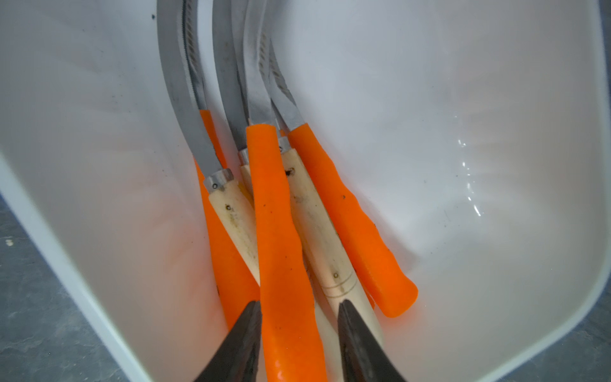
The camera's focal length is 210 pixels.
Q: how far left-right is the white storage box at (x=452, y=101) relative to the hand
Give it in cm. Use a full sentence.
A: The side offset from the fingertips to the white storage box at (x=452, y=101) works out to 11.4 cm right.
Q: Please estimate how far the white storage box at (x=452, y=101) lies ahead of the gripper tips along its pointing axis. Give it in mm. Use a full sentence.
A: Measured along the approach axis, the fingertips are short of the white storage box at (x=452, y=101) by 111 mm.
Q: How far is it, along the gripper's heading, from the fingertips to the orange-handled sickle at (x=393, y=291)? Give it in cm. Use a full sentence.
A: For the fingertips to be even with the orange-handled sickle at (x=393, y=291), the arm must advance 4.6 cm.
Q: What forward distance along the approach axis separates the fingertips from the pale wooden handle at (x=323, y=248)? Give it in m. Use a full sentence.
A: Looking down the gripper's axis, the fingertips are behind the pale wooden handle at (x=323, y=248) by 0.033 m.
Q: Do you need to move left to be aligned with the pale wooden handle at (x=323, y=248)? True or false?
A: False.
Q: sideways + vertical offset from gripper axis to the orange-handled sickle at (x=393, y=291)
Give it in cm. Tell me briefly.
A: Move 6.7 cm right and 4.2 cm down.
